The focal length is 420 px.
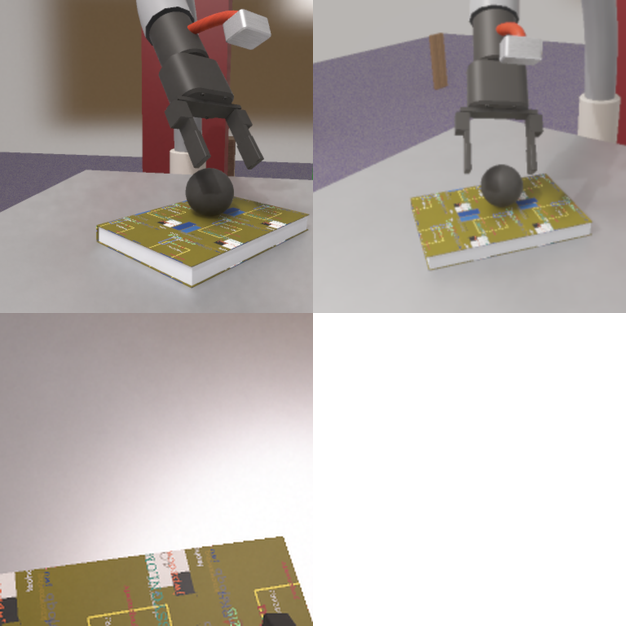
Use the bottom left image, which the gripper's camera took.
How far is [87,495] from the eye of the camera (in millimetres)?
231

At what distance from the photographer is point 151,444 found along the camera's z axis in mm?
255

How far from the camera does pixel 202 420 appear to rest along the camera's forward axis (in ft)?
0.89

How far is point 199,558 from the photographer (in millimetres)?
212

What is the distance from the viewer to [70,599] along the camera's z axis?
187 mm

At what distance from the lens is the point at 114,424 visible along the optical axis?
25.5 cm

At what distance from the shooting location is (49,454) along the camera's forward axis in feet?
0.77
